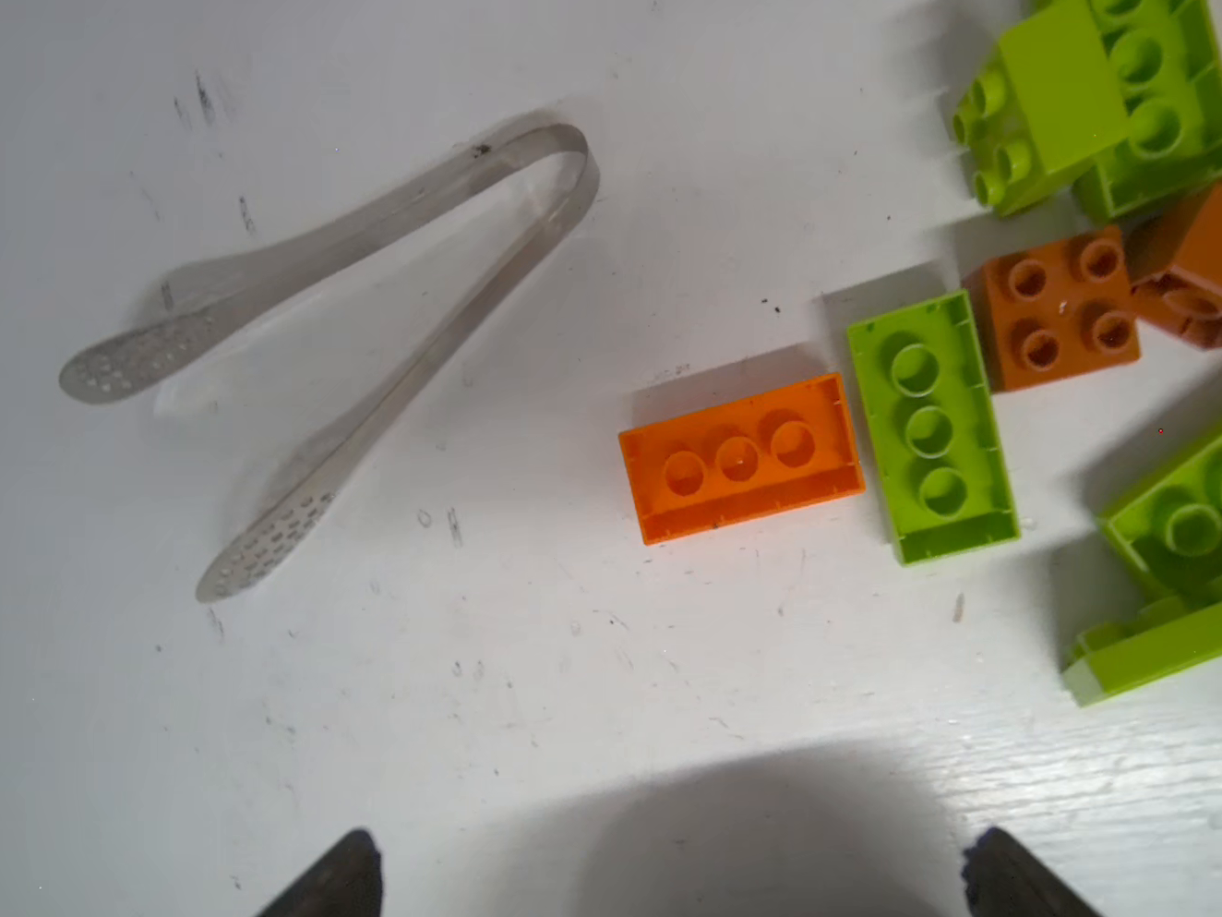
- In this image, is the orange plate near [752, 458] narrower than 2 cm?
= no
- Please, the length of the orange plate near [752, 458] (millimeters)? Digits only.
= 65
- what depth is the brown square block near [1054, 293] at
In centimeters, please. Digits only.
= 15.5
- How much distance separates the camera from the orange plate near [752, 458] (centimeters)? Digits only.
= 17.9
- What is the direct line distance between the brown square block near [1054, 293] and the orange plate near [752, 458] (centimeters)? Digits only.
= 8.4
